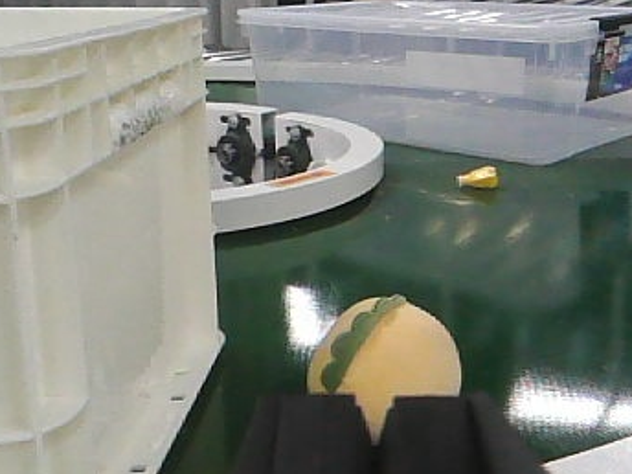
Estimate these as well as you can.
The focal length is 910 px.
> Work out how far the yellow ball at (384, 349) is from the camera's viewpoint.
43.9cm
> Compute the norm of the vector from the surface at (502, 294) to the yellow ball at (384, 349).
25.2cm
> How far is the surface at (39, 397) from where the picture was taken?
33.9cm
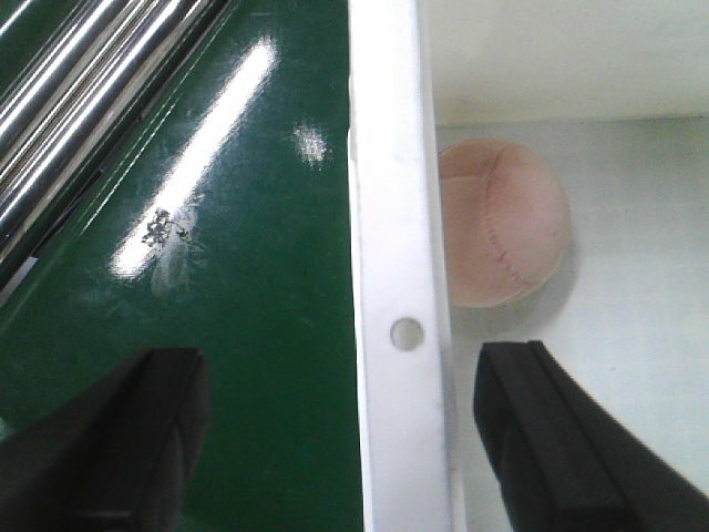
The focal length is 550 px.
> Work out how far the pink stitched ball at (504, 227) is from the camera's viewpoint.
27.0cm
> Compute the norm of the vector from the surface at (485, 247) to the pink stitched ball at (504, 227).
1.3cm
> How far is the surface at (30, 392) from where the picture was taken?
34.4cm
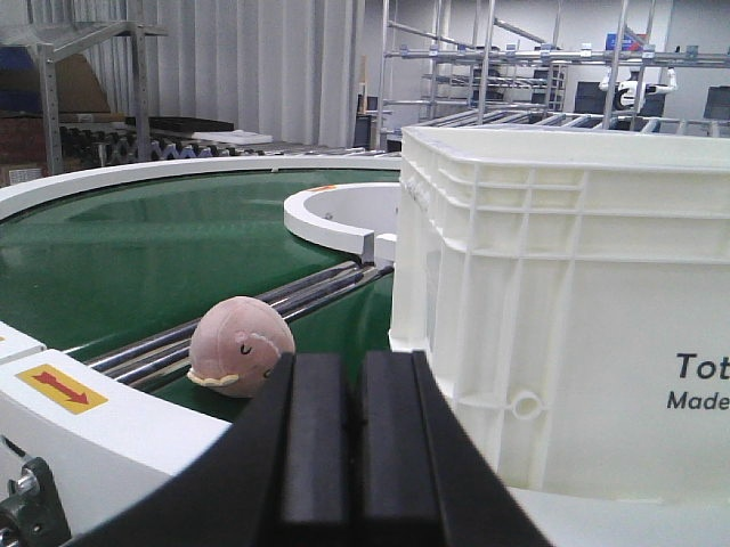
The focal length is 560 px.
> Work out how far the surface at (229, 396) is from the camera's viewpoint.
46.9cm
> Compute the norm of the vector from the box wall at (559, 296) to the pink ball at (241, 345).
25.3cm
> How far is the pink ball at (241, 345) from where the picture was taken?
44.8cm
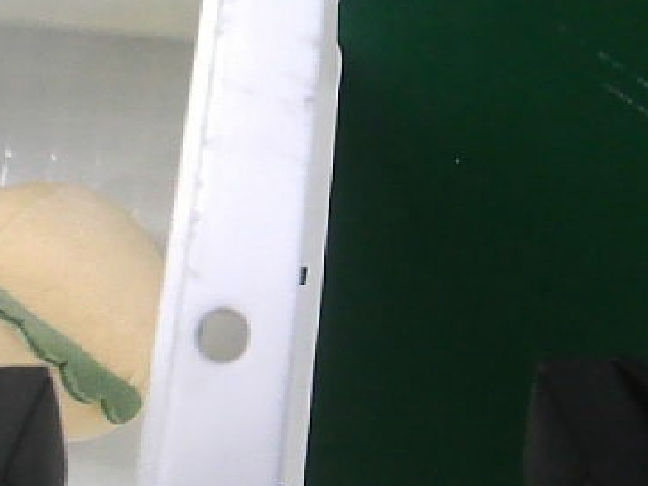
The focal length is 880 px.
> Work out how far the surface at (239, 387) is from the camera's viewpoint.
10.3cm
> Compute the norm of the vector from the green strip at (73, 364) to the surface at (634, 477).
19.7cm
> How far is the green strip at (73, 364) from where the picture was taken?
26.1cm
